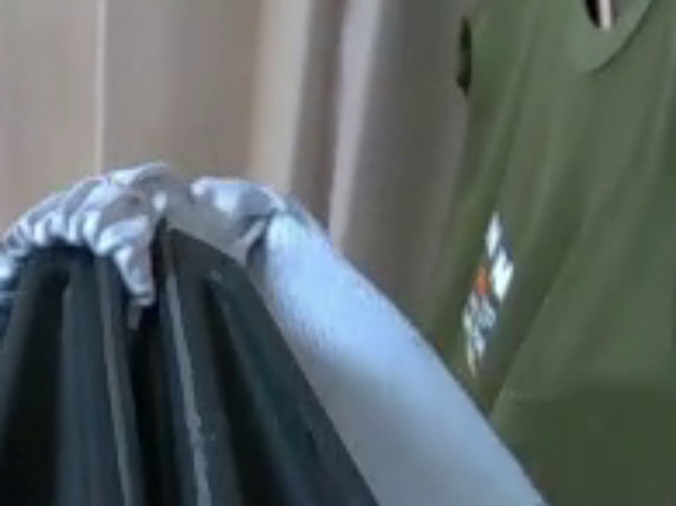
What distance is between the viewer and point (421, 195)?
2.557 feet

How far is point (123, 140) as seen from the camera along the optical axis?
867mm

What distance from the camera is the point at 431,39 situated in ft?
2.351

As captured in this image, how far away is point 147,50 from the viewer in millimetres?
807
